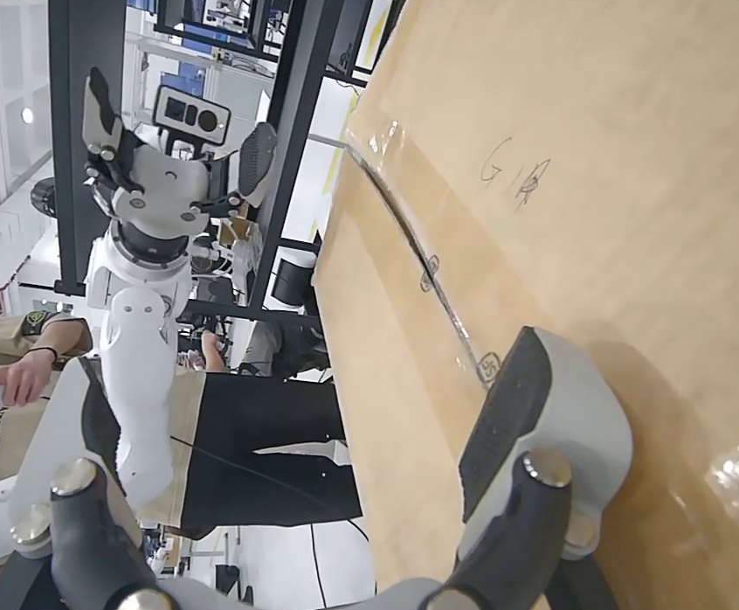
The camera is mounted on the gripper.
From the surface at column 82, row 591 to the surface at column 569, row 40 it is 0.169m.
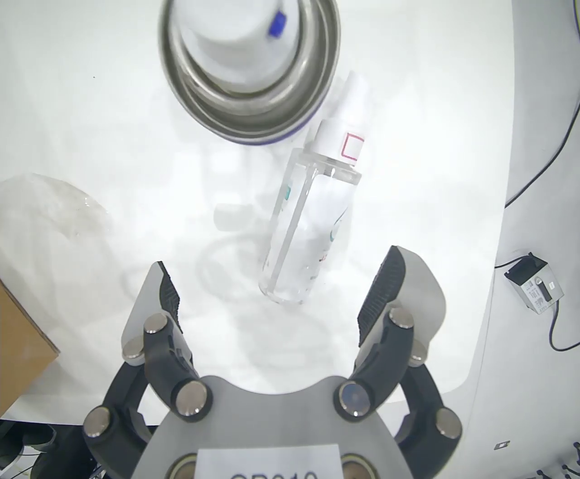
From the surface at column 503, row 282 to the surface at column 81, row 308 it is 1.285m.
